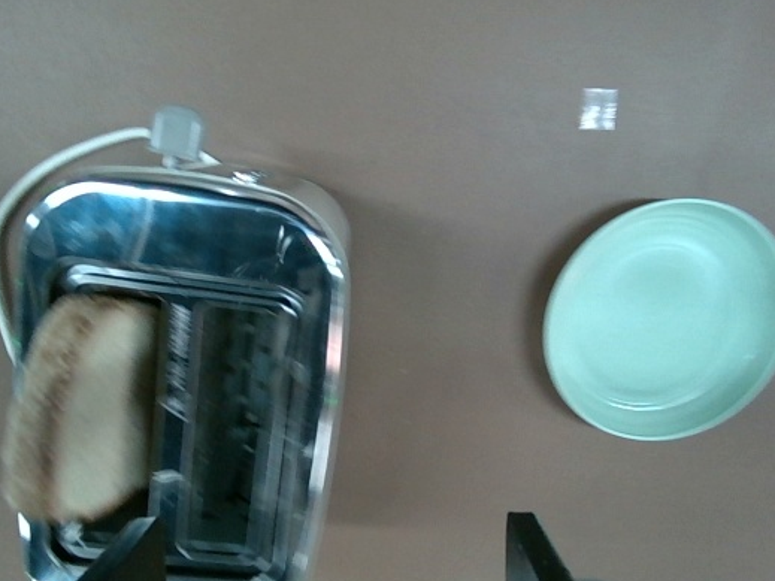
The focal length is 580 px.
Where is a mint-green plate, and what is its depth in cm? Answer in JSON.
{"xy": [671, 318], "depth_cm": 46.8}
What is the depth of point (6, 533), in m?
0.49
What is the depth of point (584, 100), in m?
0.43
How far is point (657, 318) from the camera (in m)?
0.47
